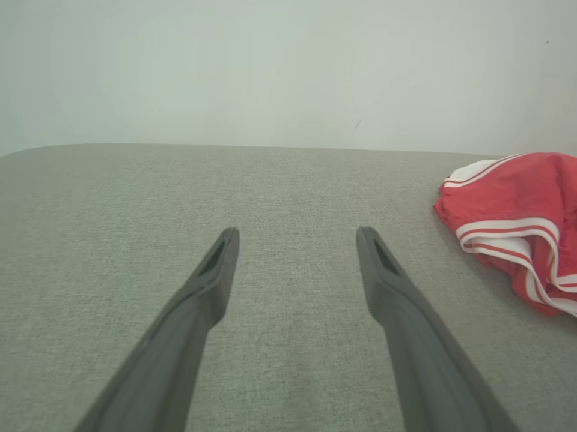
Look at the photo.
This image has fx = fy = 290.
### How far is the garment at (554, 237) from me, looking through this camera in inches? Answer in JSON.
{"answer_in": 7.6}

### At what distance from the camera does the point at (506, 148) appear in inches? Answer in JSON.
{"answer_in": 27.9}

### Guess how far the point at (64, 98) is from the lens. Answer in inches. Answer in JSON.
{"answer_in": 21.6}

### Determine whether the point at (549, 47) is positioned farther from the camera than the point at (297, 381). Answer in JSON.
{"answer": true}

